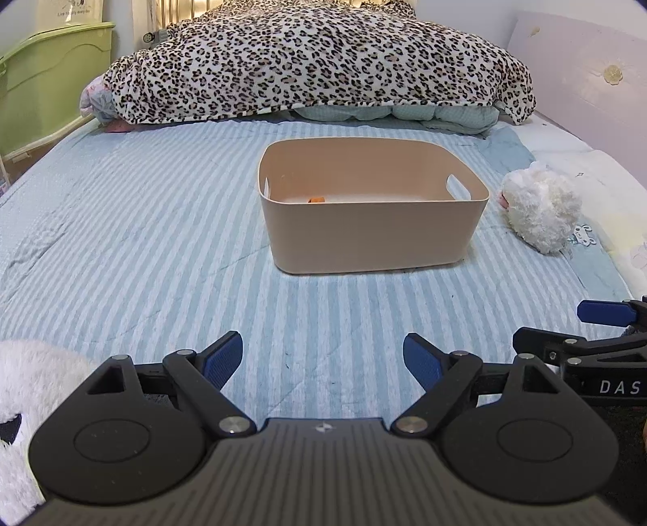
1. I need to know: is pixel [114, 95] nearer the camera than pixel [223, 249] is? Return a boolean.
false
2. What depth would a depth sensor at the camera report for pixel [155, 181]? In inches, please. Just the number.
21.1
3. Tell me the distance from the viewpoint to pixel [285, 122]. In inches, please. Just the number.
31.2
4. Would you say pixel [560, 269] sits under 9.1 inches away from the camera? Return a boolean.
false
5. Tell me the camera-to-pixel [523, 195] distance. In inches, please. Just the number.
16.3
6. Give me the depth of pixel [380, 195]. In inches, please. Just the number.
20.5
